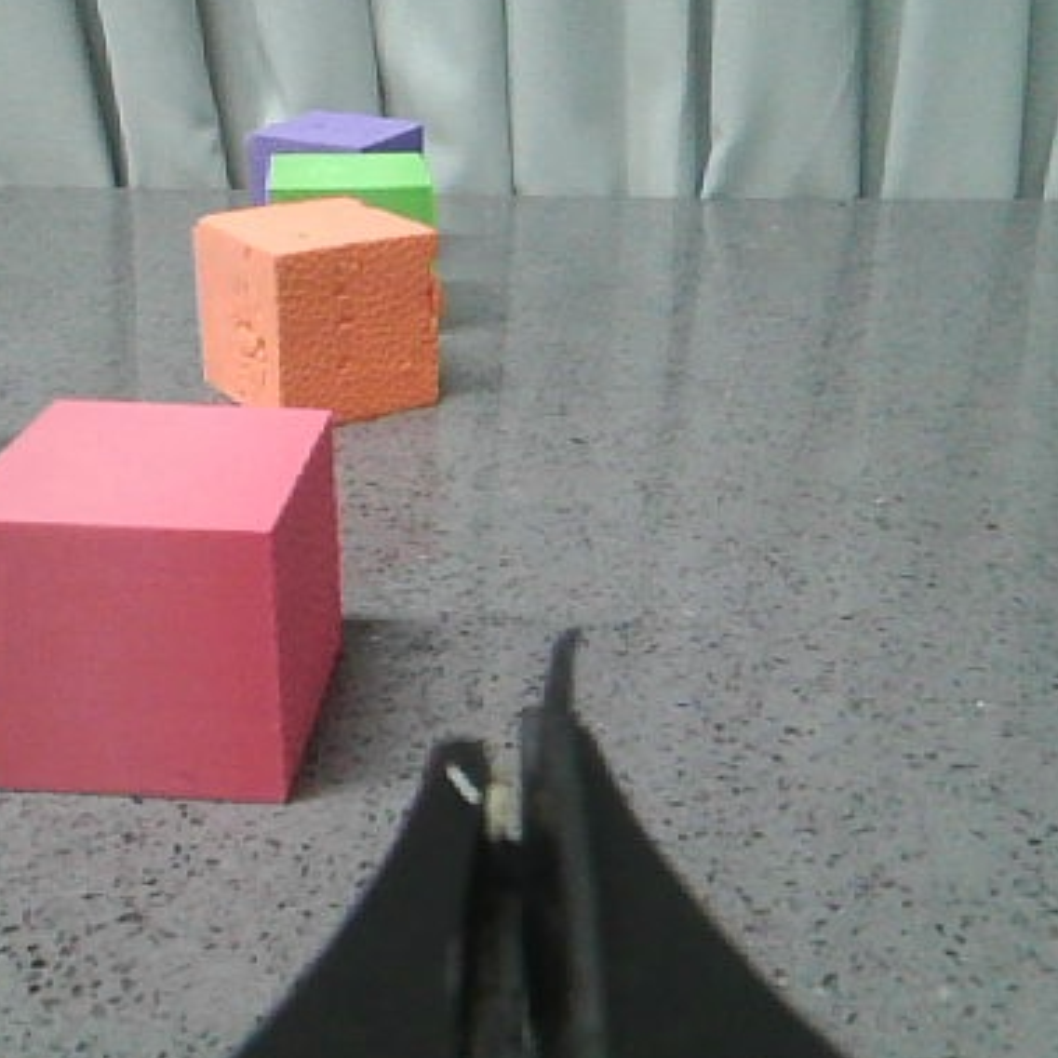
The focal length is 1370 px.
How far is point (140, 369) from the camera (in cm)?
50.2
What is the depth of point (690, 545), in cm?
37.3
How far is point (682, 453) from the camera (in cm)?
43.3
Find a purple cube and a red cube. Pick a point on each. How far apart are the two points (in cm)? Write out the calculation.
Purple cube: pixel (322, 132), depth ~ 61.2 cm
Red cube: pixel (143, 551), depth ~ 24.9 cm
Gap in the image plane ~ 16.4 cm
Depth gap = 61.2 - 24.9 = 36.3 cm
Straight-line distance = sqrt(gap in the image plane**2 + depth gap**2) = sqrt(16.4**2 + 36.3**2) = 39.8 cm
